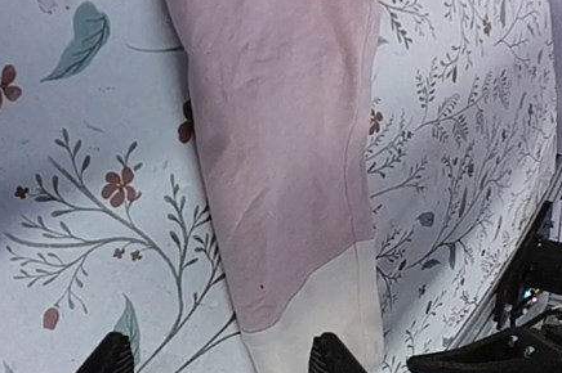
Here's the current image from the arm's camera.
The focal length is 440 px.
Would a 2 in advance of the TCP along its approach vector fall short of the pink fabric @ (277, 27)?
Yes

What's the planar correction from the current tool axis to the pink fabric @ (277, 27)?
Right by 2.0 cm, up by 5.4 cm

